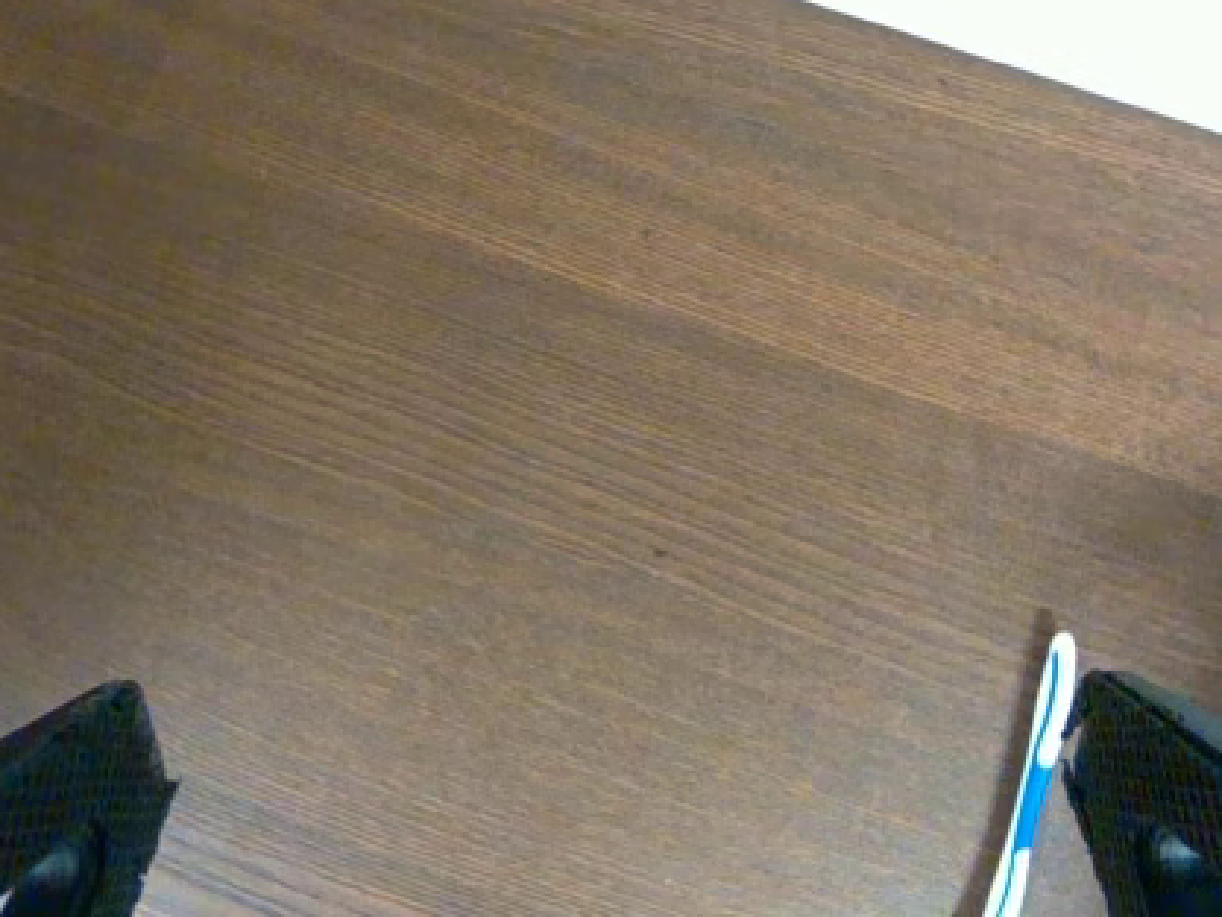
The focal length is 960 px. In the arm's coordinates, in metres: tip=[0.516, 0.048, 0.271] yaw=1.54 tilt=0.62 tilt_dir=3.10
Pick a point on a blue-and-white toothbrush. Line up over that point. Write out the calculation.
Blue-and-white toothbrush: pixel (1065, 672)
Going straight down, the gripper lands at: (620, 594)
Error right in the image: about 0.171 m
Error up in the image: about -0.029 m
Image right, in the arm's axes = (cos(yaw), sin(yaw)) = (cos(1.54), sin(1.54)) = (0.031, 1.000)
Image up, in the arm's axes = (-sin(yaw), cos(yaw)) = (-1.000, 0.031)
Move = error right * image right + error up * image up = 0.171 * (0.031, 1.000) + (-0.029) * (-1.000, 0.031) = (0.034, 0.170) m
Target = tip + move = (0.516, 0.048) + (0.034, 0.170) = (0.550, 0.218) m
Distance to move = sqrt(0.034^2 + 0.170^2) = 0.173 m
Lined up before the move (within 0.02 m)? 0.173 >= 0.02, so no
